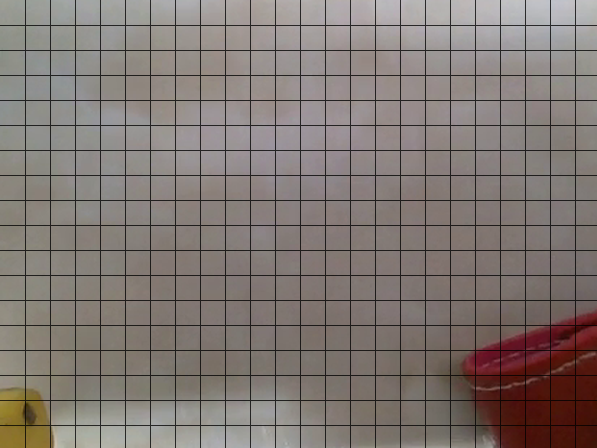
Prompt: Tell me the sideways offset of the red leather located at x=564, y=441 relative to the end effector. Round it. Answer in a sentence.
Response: I need to move sideways to line up with the red leather located at x=564, y=441, and the move is 4cm right.

